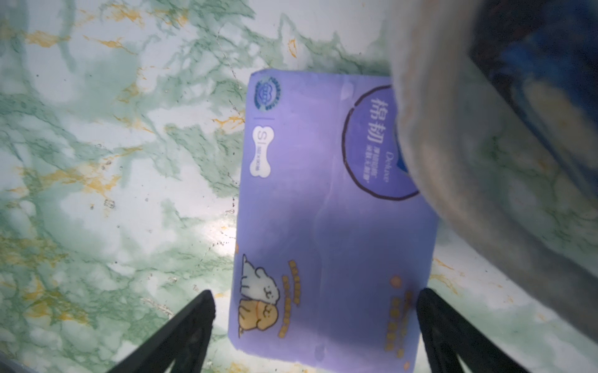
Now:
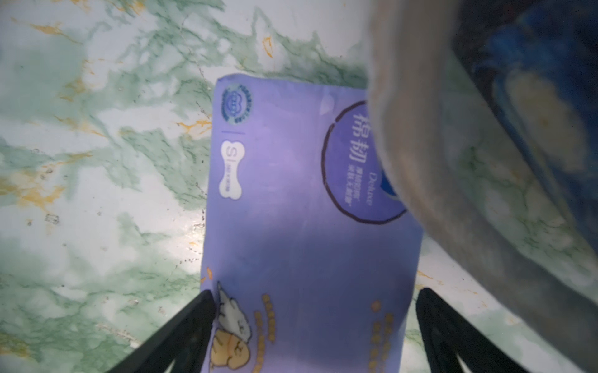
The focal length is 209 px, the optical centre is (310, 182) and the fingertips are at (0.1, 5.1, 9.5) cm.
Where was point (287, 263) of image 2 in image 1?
[310, 234]
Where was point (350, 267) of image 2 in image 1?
[368, 242]
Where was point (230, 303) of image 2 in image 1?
[255, 274]
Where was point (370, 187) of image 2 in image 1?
[387, 165]
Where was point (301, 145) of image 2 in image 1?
[323, 129]
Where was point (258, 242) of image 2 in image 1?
[284, 216]
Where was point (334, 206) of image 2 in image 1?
[353, 182]
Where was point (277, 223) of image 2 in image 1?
[302, 198]
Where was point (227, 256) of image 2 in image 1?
[256, 230]
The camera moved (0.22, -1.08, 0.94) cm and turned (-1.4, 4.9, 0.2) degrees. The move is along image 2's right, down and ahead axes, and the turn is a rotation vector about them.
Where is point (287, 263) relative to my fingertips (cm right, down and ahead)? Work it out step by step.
Match in image 1: (310, 234)
Lens distortion: small
Without the rotation = (310, 234) rotated by (1.4, -4.9, -0.2) degrees = (292, 229)
Parallax in y = 229 − 263 = -34 px
Pixels from centre = 229 − 182 = 47 px
Depth = (focal length × move down − pixels from centre × move ahead) / parallax = (209 × (-1.08) − 47 × 0.94) / (-34) = (-225.72 − 44.18) / (-34) = -269.9 / (-34) = 7.9 cm
Right of the camera ≈ -0.9 cm
Down from the camera ≈ 2.9 cm
Offset = (right, down, depth) − fingertips = (-0.9, 2.9, 7.9) − (0.1, 5.1, 9.5) = (-1.0, -2.2, -1.6) cm
Between the fingers? no
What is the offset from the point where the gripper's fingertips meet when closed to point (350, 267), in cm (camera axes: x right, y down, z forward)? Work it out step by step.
Match in image 1: (368, 242)
Lens distortion: small
Without the rotation = (368, 242) rotated by (1.4, -4.9, -0.2) degrees = (349, 235)
Parallax in y = 235 − 267 = -32 px
Pixels from centre = 235 − 182 = 53 px
Depth = (focal length × move down − pixels from centre × move ahead) / parallax = (209 × (-1.08) − 53 × 0.94) / (-32) = (-225.72 − 49.82) / (-32) = -275.54 / (-32) = 8.6 cm
Right of the camera ≈ 1.6 cm
Down from the camera ≈ 3.3 cm
Offset = (right, down, depth) − fingertips = (1.6, 3.3, 8.6) − (0.1, 5.1, 9.5) = (1.5, -1.8, -0.9) cm
Between the fingers? no
